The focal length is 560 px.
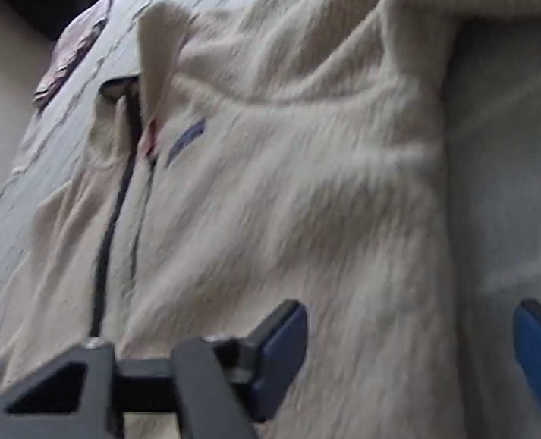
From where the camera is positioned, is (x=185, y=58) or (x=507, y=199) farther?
(x=185, y=58)

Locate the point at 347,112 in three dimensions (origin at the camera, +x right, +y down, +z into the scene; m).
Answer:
(0.029, -0.042, 0.217)

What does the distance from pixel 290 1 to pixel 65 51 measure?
1.23 meters

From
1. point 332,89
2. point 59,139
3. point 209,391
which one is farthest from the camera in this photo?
point 59,139

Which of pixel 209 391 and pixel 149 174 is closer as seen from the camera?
pixel 209 391

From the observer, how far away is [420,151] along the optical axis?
7.27 inches

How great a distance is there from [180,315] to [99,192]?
0.876ft

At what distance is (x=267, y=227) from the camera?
0.23 m

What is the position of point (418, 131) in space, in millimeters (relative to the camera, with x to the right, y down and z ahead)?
(52, -31, 193)

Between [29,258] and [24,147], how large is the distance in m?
0.77

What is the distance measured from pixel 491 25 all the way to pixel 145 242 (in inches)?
9.76

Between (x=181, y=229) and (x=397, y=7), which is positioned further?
(x=181, y=229)

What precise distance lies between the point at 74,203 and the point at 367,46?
0.42 meters

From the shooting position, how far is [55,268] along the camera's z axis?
1.728 ft

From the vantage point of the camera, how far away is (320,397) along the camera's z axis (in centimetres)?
16.2

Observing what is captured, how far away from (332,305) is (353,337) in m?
0.01

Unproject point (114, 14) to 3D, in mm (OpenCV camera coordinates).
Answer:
(-383, -460, 1222)

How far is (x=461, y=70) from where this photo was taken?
8.53 inches

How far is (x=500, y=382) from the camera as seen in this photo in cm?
14.6

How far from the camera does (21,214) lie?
0.97 metres

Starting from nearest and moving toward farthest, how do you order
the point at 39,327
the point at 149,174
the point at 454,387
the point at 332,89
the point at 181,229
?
1. the point at 454,387
2. the point at 332,89
3. the point at 181,229
4. the point at 149,174
5. the point at 39,327

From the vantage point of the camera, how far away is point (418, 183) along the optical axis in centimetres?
17.5

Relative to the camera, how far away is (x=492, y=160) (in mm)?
186
